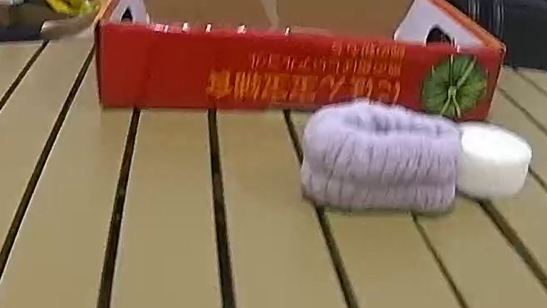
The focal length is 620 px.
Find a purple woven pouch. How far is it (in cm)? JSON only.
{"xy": [366, 154], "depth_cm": 34.7}
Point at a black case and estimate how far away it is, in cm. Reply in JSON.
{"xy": [541, 30], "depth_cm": 89.7}
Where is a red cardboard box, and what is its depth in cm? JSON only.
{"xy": [176, 37], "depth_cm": 44.4}
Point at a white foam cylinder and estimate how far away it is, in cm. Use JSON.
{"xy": [495, 158], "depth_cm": 40.6}
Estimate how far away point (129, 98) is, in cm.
46.6
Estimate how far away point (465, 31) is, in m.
0.56
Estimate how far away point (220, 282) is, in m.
0.31
